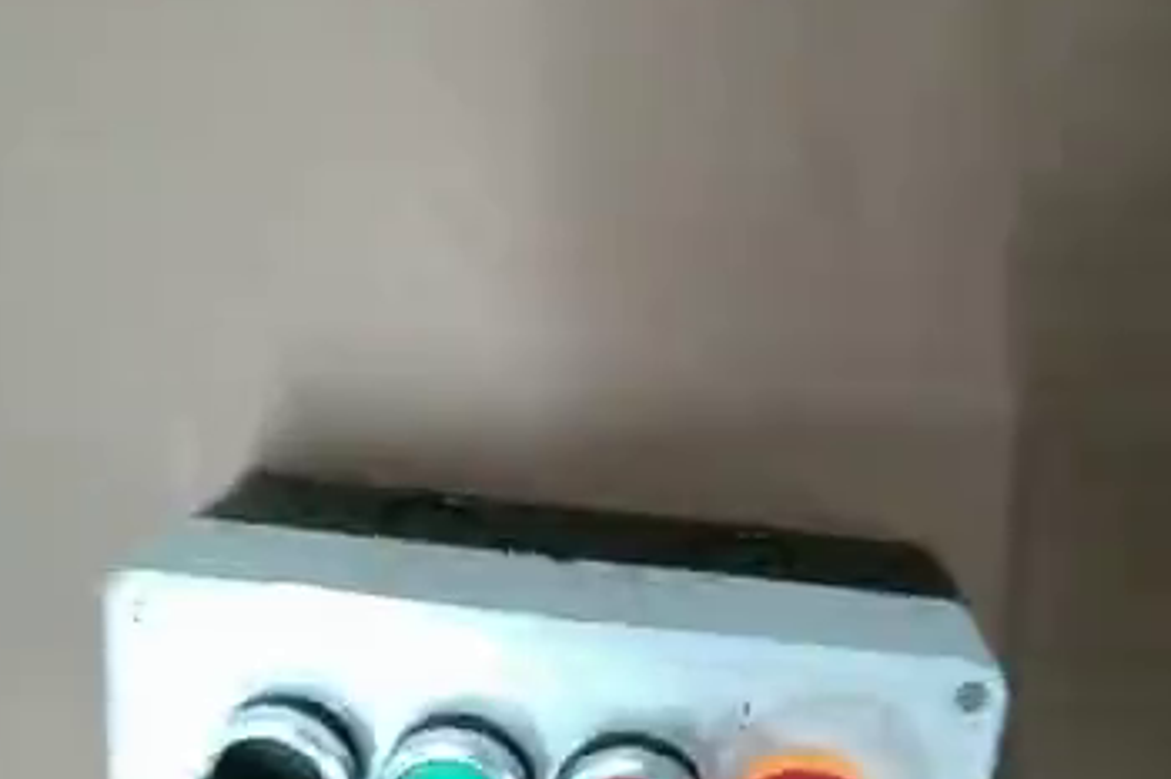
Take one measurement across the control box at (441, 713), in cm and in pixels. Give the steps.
Physical size ≈ 16.9 cm
Edges: (109, 677), (991, 773)
Size in the image = √((991 - 109)² + (773 - 677)²) = 887 px
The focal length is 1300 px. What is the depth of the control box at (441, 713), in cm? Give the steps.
Distance from the camera = focal length · physical size / size in the image = 1300 · 16.9 / 887 = 24.8 cm
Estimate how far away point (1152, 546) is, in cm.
30.5
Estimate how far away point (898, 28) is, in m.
0.28
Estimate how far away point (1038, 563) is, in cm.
30.6
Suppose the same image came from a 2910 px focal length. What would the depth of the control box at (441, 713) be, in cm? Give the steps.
Distance from the camera = focal length · physical size / size in the image = 2910 · 16.9 / 887 = 55.4 cm
